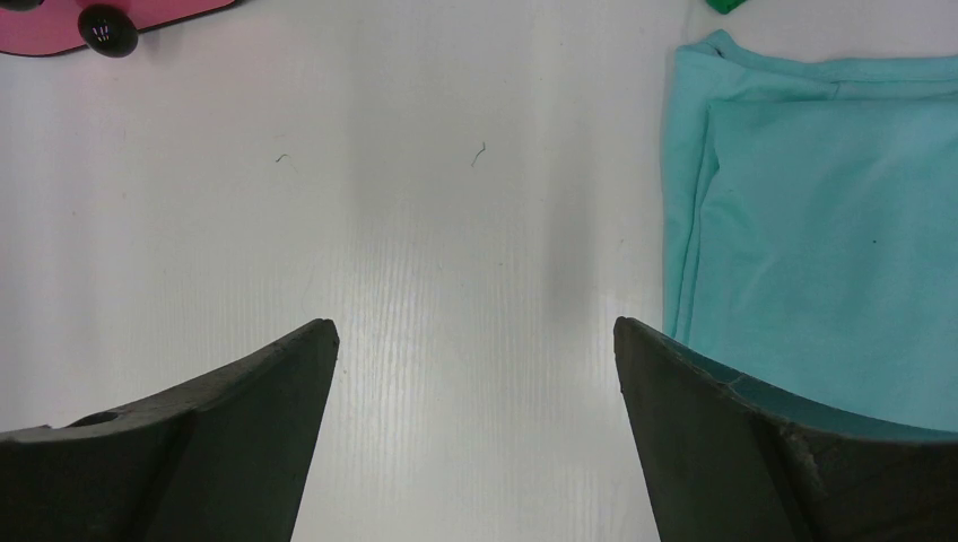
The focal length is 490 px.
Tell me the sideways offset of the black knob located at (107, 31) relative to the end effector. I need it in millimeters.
From here, 227mm to the left.

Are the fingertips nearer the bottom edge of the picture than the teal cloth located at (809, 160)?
Yep.

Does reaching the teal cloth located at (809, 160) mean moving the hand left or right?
Pretty sure it's right.

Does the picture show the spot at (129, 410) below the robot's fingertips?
Yep.

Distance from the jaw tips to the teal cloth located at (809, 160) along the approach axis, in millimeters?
Roughly 136mm ahead of the tips.

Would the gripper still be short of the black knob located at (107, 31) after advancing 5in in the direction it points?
yep

